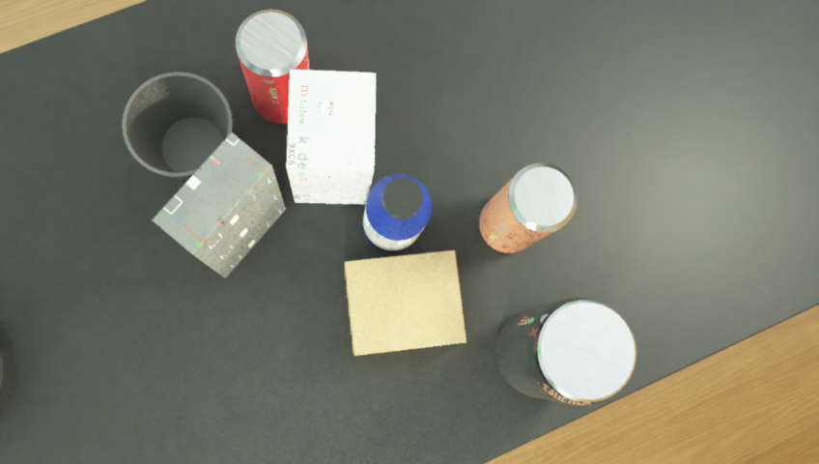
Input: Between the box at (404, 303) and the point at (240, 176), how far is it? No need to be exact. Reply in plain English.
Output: 20 centimetres or so.
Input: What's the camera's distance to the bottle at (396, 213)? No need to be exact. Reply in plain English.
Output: Estimated at 61 centimetres.
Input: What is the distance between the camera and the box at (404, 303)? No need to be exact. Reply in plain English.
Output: Maybe 70 centimetres.
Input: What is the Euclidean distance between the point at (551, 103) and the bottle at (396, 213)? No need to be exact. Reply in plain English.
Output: Around 24 centimetres.
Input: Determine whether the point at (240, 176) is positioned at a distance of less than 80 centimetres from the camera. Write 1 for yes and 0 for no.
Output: 1
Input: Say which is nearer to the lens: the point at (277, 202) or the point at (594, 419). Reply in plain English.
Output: the point at (277, 202)
